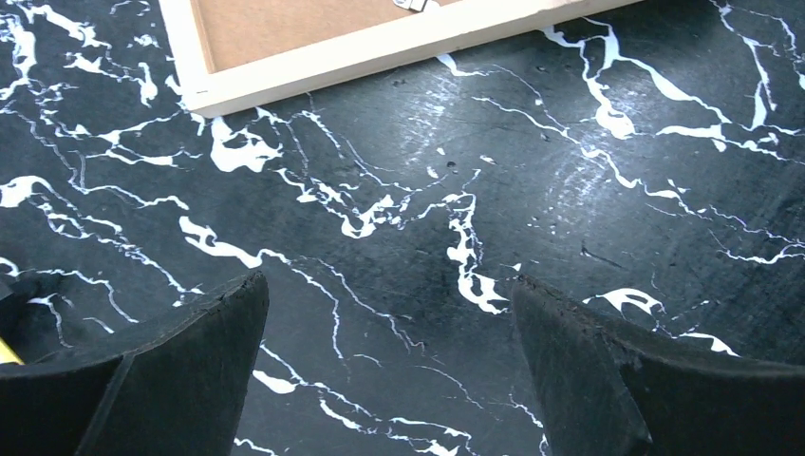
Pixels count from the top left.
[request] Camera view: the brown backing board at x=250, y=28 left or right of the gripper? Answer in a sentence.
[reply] In the photo, the brown backing board at x=250, y=28 is found to the left of the gripper.
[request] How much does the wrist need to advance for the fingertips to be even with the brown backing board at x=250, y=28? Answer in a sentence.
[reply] The brown backing board at x=250, y=28 lies ahead of the gripper tips, along the gripper axis, by 13.3 centimeters.
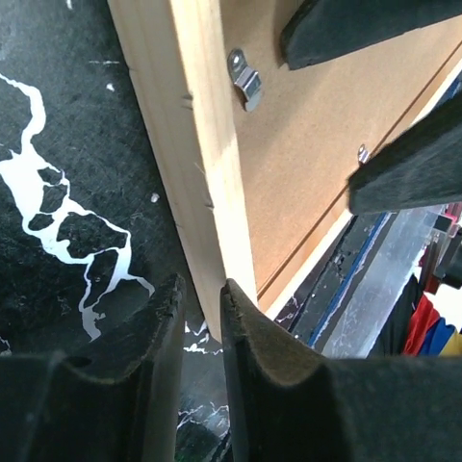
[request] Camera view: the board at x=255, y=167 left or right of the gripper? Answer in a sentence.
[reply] In the photo, the board at x=255, y=167 is found to the right of the gripper.
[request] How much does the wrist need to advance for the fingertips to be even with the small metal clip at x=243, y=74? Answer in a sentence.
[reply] The small metal clip at x=243, y=74 lies ahead of the gripper tips, along the gripper axis, by 3.3 centimeters.
